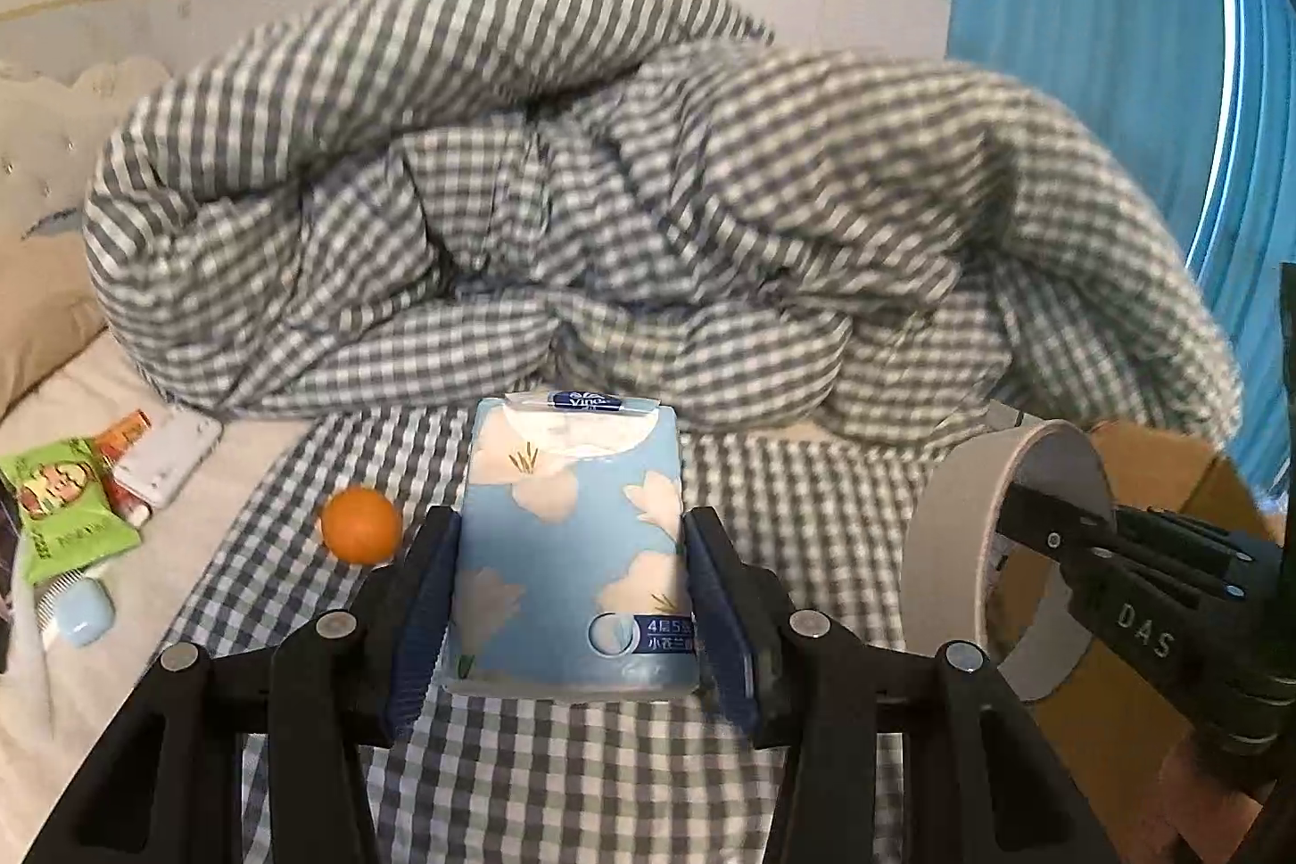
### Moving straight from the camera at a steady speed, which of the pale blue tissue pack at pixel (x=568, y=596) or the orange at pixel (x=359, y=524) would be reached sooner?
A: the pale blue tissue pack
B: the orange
A

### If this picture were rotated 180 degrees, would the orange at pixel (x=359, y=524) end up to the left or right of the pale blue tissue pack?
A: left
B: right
B

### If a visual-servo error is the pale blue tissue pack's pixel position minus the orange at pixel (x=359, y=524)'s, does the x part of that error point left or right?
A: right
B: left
A

